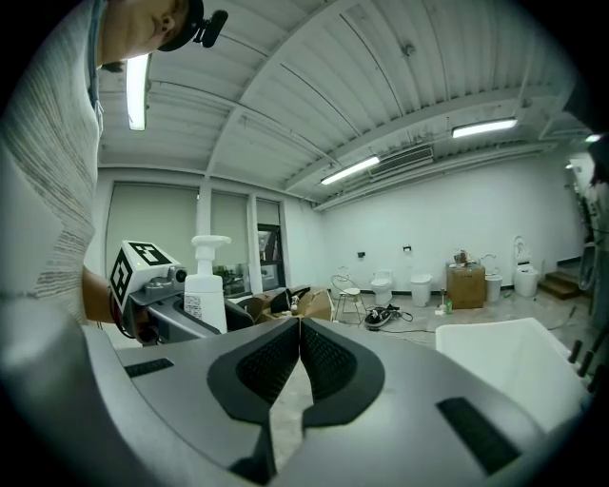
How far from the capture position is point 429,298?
1997 mm

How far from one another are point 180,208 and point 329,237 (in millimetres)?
3620

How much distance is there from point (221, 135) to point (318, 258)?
3.379 metres

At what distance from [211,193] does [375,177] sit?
128.48 inches

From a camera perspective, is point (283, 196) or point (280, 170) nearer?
point (280, 170)

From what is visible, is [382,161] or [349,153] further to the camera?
[382,161]

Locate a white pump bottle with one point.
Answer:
[204,291]

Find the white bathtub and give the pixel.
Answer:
(504, 358)

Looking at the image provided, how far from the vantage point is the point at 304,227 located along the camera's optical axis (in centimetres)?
372.3

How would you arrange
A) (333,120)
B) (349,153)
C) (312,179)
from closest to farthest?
(333,120), (349,153), (312,179)

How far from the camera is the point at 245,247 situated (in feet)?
8.920

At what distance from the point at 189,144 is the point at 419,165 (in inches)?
150.69

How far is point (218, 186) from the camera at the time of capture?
2285mm

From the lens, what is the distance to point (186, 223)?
6.530 feet

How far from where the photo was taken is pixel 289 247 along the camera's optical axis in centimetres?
330.5

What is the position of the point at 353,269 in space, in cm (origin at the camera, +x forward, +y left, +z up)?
(362.1, -136.7, -59.6)

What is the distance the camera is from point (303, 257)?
355.0cm

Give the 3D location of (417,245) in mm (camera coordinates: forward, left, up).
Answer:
(2520, -2416, 25)

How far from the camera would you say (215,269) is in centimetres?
229.7
